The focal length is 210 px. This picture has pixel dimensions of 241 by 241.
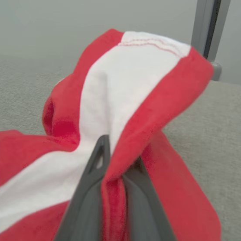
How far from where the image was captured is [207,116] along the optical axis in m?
0.225

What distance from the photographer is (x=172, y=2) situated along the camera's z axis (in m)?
0.481

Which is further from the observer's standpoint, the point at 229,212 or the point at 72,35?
the point at 72,35

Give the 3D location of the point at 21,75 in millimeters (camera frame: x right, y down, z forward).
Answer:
(-154, -70, 327)

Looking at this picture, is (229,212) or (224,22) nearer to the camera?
(229,212)

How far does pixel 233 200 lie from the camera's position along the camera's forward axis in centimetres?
15.3

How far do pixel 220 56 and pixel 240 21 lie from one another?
0.284 feet

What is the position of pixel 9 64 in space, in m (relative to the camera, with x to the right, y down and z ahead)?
(-0.193, -0.097, 0.367)

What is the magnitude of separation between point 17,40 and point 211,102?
2.433 ft

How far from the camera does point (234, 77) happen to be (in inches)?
21.32

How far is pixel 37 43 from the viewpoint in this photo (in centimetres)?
72.2

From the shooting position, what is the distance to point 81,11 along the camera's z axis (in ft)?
1.907

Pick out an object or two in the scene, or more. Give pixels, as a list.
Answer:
- garment (123, 75)

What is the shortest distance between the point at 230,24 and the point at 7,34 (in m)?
0.713

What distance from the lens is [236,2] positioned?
1.438ft

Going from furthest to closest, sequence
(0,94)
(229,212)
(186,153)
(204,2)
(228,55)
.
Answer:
(228,55)
(204,2)
(0,94)
(186,153)
(229,212)

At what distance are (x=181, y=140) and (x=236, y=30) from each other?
1.316ft

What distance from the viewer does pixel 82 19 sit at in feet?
1.952
